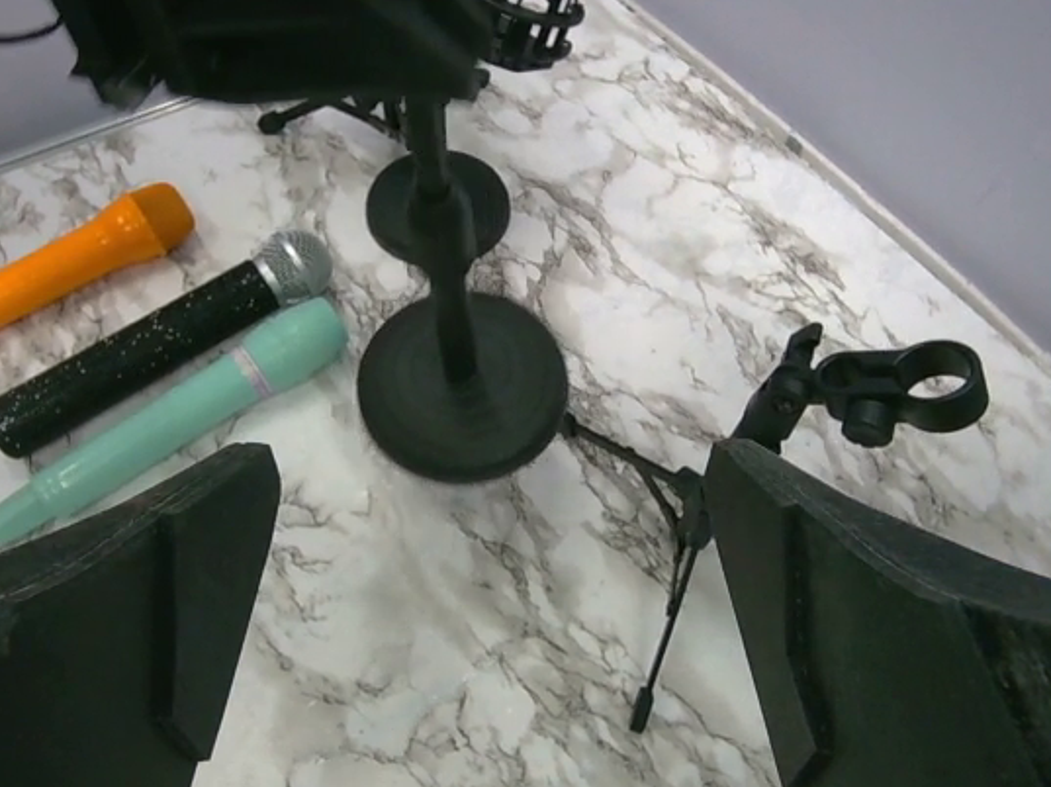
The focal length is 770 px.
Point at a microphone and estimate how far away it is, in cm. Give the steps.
Pixel: (40, 412)
Edge pixels: (144, 318), (171, 368)
Apparent size = √((171 - 144)² + (368 - 318)²) = 57 px
Physical size ≈ 3.6 cm
Depth = focal length · physical size / apparent size = 770 · 3.6 / 57 = 48.6 cm
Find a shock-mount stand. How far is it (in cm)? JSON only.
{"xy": [862, 388], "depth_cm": 27.7}
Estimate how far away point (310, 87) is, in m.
0.225
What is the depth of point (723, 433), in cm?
50.7
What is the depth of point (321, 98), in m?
0.229
